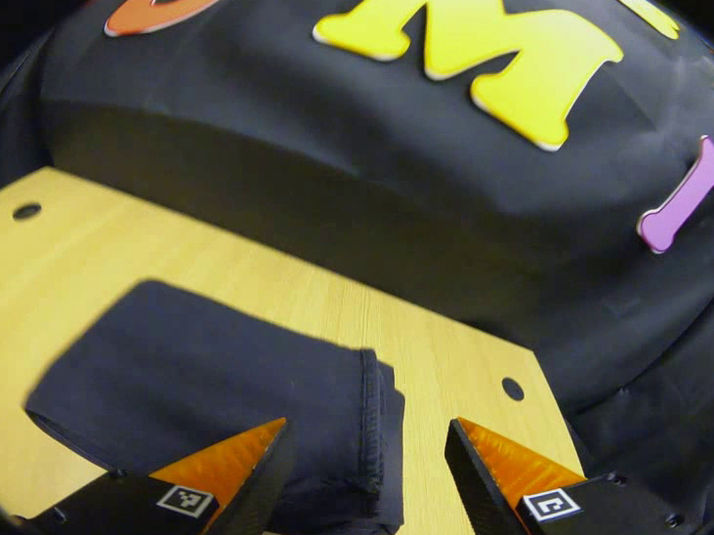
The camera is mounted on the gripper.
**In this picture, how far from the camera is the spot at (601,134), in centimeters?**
26.8

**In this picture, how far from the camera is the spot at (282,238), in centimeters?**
42.5

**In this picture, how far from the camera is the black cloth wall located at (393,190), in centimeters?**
35.8

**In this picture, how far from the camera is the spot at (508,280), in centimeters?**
42.8

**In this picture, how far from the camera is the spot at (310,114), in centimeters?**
30.9

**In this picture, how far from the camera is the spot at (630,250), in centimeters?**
36.1

